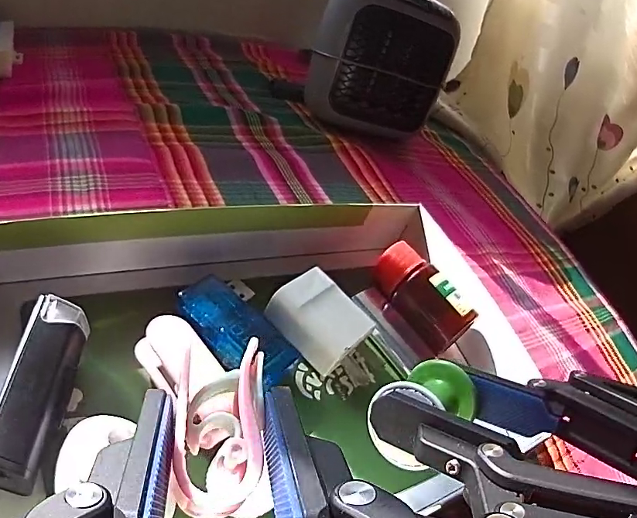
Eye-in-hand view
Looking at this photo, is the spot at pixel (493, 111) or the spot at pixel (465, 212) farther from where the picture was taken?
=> The spot at pixel (493, 111).
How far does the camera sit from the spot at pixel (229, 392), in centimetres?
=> Looks like 12.6 cm.
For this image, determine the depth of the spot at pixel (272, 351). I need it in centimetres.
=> Around 18.5 cm.
